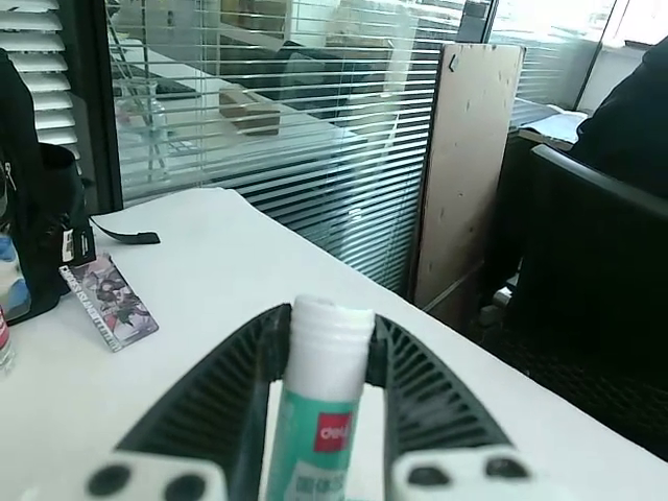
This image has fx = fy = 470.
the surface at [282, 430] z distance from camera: 127 millimetres
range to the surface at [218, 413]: 91 millimetres
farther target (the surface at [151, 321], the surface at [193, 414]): the surface at [151, 321]
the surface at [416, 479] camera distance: 77 millimetres
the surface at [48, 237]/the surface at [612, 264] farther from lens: the surface at [612, 264]
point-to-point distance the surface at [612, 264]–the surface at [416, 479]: 601 millimetres
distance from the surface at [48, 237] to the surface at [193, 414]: 373 millimetres
